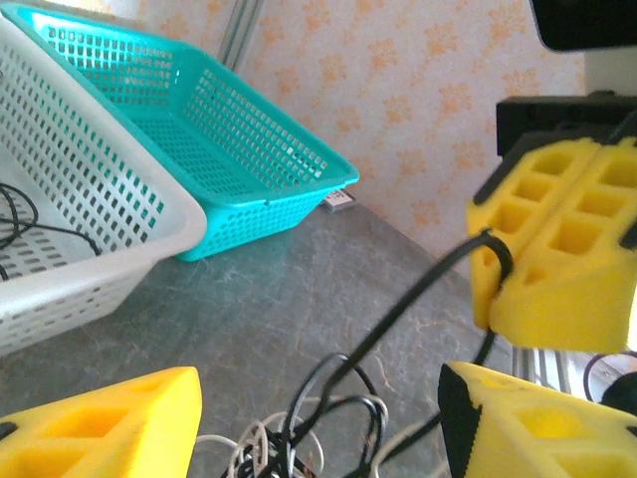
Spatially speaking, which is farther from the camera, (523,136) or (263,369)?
(263,369)

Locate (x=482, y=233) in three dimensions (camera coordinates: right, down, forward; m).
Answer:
(0.048, -0.002, 0.110)

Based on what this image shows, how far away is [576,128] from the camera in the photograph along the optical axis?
13.6cm

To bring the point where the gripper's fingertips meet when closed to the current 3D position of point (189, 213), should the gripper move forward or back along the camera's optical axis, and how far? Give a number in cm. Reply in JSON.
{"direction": "forward", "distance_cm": 17.6}

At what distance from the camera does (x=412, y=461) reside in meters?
0.326

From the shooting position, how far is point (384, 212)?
29.17 inches

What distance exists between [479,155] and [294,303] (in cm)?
42.5

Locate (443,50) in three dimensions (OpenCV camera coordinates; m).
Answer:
(0.206, -0.301, 0.616)

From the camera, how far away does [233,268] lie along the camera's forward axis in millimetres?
407

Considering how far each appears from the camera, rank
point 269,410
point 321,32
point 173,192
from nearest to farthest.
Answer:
point 173,192 → point 269,410 → point 321,32

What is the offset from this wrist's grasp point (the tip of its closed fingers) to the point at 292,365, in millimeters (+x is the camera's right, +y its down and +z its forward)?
(-20, 76, 251)

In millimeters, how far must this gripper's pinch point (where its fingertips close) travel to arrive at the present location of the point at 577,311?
67

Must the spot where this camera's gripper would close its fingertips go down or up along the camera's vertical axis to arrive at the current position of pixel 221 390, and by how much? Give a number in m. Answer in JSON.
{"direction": "down", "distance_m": 0.079}

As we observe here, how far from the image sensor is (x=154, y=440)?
0.234 feet

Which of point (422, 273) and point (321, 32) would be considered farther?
point (321, 32)

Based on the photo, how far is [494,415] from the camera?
0.217 ft

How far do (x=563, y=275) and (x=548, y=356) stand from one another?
0.591m

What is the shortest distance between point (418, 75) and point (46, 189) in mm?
557

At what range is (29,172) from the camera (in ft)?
1.143

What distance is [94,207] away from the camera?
12.36 inches

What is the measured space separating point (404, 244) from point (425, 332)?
7.79 inches

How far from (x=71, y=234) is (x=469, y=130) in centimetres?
57.9

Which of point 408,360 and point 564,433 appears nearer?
point 564,433

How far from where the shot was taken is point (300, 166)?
20.57 inches

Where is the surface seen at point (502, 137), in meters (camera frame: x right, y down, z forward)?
(0.080, -0.043, 0.166)

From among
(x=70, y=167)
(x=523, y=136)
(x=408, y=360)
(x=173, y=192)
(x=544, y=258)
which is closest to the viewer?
(x=544, y=258)

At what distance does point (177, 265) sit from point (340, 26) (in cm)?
52.4
